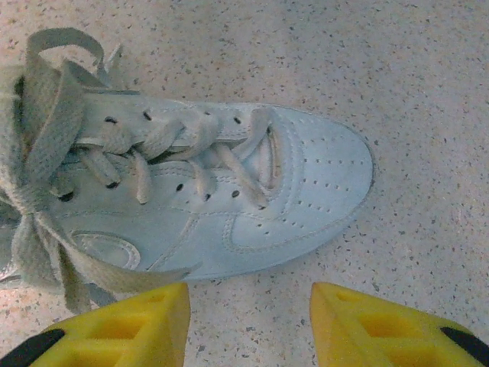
Prompt: What is the position of the knot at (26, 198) relative to the gripper's fingertip point, as x, y, z in cm with camera axes x forward, y left, z up?
Response: [-2.1, 5.5, 3.2]

Prompt: How far is the shoe from the closed-fingertip point along each camera axis (x forward, y left, z up)? Report x, y, z in cm, measured from the fingertips.
Response: [1.3, 4.1, 3.2]

